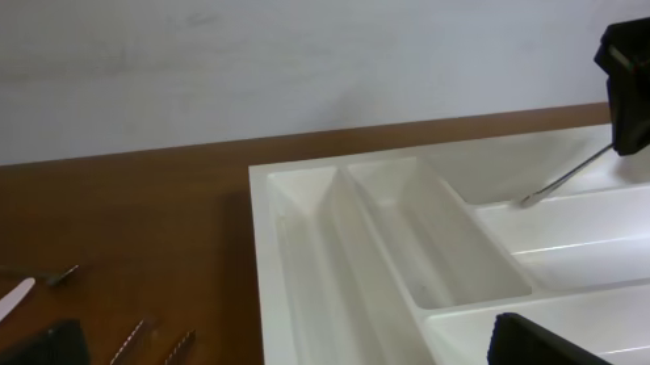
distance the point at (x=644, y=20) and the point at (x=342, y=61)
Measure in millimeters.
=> ~337 millimeters.
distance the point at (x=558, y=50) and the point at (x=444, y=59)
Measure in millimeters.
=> ~172 millimeters.
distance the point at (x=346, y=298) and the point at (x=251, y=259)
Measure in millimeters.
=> ~97 millimeters.
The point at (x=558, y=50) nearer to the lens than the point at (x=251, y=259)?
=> No.
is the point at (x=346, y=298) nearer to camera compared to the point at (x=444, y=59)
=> Yes.
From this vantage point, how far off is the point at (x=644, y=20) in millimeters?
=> ~340 millimeters.
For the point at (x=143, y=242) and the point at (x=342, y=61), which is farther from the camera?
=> The point at (x=342, y=61).
